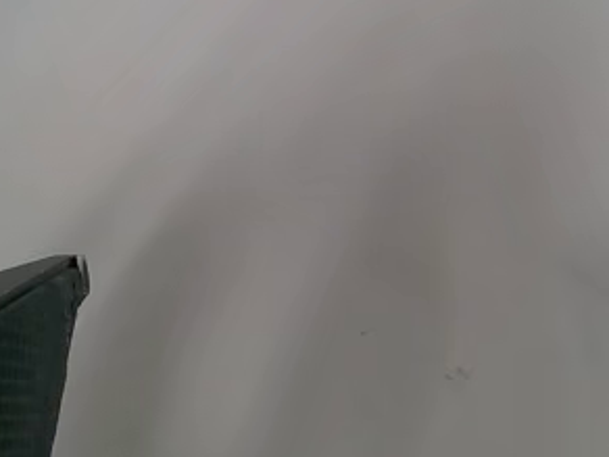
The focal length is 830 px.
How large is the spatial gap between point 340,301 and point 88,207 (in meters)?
0.053

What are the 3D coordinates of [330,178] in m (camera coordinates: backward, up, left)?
(-0.168, 0.010, -0.005)

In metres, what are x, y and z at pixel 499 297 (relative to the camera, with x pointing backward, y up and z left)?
(-0.147, -0.012, -0.035)

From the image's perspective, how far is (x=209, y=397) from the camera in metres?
0.135

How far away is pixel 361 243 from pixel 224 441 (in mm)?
47

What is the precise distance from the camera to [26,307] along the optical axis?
8.5cm

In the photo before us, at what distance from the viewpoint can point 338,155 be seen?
17.2 cm

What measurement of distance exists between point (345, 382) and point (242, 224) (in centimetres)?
3.9

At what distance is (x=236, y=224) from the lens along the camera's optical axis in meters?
0.160

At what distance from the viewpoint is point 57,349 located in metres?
0.095

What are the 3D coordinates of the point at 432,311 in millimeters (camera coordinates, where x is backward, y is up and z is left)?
(-146, -15, -23)

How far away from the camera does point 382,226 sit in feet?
0.523

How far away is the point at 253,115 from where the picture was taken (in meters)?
0.180

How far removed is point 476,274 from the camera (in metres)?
0.151

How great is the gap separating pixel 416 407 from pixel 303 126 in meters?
0.070

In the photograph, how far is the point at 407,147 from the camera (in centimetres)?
17.3

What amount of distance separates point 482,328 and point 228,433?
0.154 feet
